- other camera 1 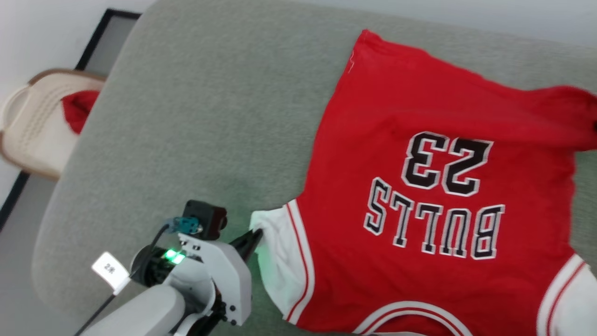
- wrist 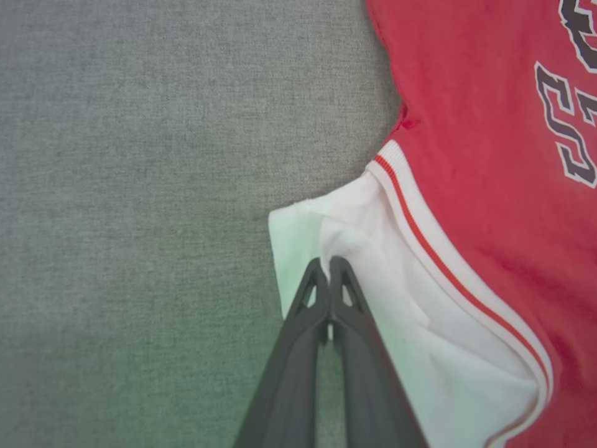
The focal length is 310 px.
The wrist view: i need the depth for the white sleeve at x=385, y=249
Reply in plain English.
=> The camera is separated from the white sleeve at x=385, y=249 by 11.9 centimeters.
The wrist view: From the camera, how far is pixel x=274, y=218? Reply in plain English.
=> Pixel x=274, y=218 is at a depth of 12.7 centimeters.
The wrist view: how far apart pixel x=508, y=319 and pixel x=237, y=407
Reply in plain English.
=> The Euclidean distance from pixel x=508, y=319 to pixel x=237, y=407 measures 11.1 centimeters.
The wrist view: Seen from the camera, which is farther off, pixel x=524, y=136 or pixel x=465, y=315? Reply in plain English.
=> Ranking pixel x=524, y=136 and pixel x=465, y=315 by depth, the farther comes out as pixel x=524, y=136.
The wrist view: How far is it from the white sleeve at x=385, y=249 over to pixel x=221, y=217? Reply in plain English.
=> The estimated distance from pixel x=221, y=217 to the white sleeve at x=385, y=249 is 6.8 centimeters.
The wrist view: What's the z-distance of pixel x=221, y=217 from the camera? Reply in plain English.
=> The z-distance from the camera to pixel x=221, y=217 is 12.9 centimeters.
